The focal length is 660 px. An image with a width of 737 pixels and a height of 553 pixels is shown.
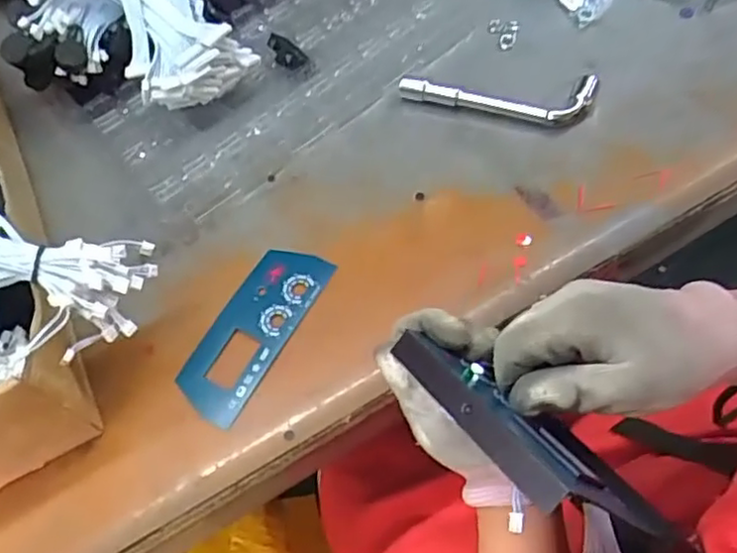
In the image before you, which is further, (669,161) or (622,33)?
(622,33)

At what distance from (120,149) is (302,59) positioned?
0.184 meters

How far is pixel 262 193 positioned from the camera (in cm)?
55.9

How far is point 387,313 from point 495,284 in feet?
0.281

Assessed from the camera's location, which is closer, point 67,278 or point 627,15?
point 67,278

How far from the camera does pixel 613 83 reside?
545 millimetres

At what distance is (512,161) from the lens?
1.762ft

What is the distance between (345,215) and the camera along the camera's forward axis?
54.0 centimetres

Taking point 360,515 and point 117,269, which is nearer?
point 117,269

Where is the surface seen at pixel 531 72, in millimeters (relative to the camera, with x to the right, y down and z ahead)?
(139, -174, 567)

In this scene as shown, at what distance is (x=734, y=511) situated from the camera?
33.7 cm

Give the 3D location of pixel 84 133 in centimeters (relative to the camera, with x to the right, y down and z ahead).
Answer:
(-26.3, -13.3, 61.6)

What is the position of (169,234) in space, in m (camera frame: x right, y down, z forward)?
(-0.164, -0.035, 0.548)

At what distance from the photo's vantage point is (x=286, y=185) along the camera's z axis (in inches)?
22.05

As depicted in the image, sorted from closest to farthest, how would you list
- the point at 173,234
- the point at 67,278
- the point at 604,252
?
the point at 67,278, the point at 604,252, the point at 173,234

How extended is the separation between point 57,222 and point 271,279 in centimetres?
20.3

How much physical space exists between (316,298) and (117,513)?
198 millimetres

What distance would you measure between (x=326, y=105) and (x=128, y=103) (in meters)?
0.186

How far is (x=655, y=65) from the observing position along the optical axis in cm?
55.4

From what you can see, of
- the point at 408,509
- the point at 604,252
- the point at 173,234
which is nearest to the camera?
the point at 604,252

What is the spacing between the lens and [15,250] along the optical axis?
1.366 feet

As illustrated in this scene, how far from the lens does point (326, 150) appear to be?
0.571m

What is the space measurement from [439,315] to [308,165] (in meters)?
0.249
